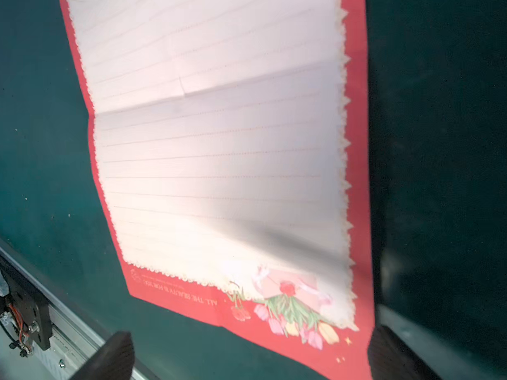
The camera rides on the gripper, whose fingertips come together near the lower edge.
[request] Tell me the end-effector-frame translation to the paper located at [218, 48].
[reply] left 1.1 cm, up 8.5 cm and forward 6.7 cm
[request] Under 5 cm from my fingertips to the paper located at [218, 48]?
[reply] nope
